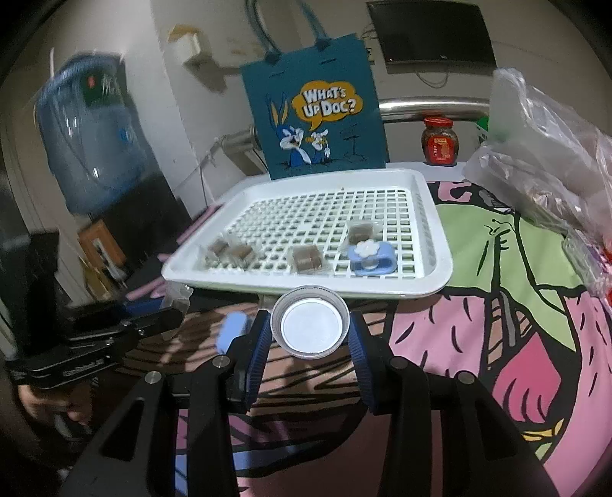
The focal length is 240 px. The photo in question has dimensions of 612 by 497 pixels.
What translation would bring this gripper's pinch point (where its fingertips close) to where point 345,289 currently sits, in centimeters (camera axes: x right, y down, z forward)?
(2.6, -1.3, 3.6)

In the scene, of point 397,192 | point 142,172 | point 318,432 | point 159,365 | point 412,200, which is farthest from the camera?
point 142,172

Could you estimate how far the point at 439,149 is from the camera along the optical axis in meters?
0.386

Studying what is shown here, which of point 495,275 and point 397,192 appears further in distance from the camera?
point 397,192

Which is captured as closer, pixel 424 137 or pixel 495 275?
pixel 495 275

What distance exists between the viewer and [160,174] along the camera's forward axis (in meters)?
0.486

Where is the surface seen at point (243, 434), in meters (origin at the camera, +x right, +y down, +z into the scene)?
(-0.045, 0.123, 0.123)

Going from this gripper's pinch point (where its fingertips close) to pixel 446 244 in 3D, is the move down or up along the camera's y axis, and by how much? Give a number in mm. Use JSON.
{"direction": "up", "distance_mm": 47}

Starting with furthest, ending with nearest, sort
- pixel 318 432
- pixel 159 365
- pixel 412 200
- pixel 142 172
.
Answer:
1. pixel 142 172
2. pixel 412 200
3. pixel 159 365
4. pixel 318 432

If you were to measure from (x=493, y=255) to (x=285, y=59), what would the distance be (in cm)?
48.6

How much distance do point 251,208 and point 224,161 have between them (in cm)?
30.5

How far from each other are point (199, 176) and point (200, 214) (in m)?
0.124

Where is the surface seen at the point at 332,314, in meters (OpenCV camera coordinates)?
(0.013, 0.031, 0.121)

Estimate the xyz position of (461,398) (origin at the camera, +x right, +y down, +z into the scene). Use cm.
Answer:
(4.9, 4.5, 5.2)

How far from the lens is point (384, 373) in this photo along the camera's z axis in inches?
2.86

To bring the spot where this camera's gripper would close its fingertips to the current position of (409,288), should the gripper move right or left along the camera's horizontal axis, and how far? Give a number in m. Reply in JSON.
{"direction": "right", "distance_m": 0.069}

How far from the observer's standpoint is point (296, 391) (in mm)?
146

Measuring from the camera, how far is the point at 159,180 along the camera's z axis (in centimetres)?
48.7

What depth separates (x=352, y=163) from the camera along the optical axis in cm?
43.9

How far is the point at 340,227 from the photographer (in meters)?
0.278

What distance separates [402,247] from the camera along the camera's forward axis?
226mm

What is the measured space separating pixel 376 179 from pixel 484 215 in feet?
0.571

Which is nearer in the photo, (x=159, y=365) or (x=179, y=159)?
(x=159, y=365)

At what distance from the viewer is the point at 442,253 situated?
0.167 metres

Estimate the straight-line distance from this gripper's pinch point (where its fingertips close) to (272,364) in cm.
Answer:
6.7

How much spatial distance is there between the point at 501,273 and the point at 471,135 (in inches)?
16.74

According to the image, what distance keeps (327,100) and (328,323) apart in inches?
16.89
